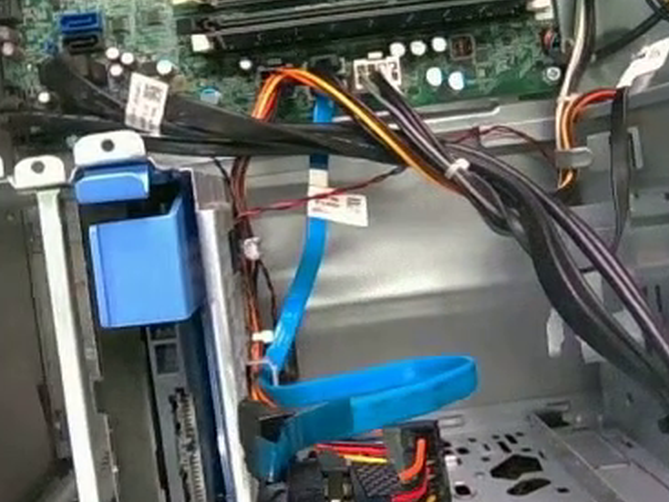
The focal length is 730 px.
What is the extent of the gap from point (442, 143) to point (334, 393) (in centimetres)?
10.5

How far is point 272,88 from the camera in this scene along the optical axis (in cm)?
27.8

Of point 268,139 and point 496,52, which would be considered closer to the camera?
point 268,139

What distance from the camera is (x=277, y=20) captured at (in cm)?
29.9

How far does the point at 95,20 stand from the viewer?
299 millimetres

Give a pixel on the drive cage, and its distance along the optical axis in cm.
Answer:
(79, 395), 18.1 cm

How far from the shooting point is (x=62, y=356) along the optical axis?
0.180 m

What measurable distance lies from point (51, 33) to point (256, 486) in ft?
0.708

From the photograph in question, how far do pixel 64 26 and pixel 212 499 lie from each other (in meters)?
0.212

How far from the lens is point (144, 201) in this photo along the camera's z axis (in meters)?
0.186

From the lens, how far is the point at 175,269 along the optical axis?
6.96 inches

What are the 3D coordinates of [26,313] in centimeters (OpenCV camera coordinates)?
(-13.6, 2.7, 31.2)

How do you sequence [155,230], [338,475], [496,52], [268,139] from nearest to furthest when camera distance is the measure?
[338,475] < [155,230] < [268,139] < [496,52]

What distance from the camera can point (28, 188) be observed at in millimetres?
175

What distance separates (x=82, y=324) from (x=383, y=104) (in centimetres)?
14.2

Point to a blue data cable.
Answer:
(369, 395)

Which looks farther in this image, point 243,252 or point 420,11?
point 420,11

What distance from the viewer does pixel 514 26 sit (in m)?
0.317

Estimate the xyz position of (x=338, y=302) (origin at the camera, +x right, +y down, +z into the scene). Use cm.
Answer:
(0.1, 2.4, 34.0)
